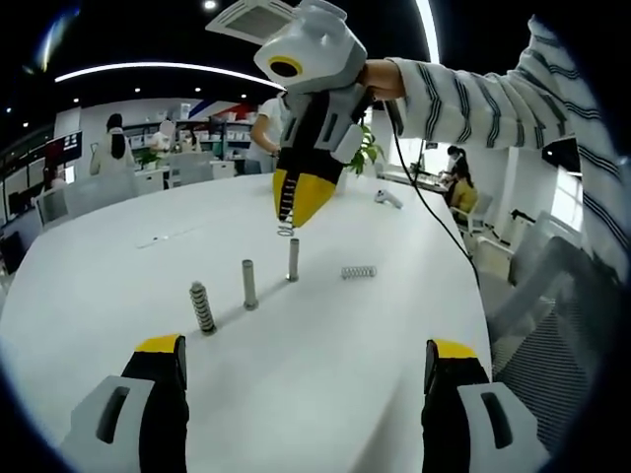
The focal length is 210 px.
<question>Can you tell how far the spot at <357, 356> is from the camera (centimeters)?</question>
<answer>Looks like 17.4 cm.</answer>
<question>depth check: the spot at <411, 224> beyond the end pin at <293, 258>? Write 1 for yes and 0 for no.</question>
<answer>1</answer>
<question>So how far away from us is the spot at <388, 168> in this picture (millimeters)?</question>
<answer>4774 mm from the camera.</answer>
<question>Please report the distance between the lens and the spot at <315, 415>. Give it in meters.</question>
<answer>0.118 m, roughly.</answer>
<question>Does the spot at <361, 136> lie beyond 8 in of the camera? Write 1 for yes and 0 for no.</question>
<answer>0</answer>
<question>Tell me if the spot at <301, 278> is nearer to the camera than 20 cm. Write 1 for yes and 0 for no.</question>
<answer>0</answer>
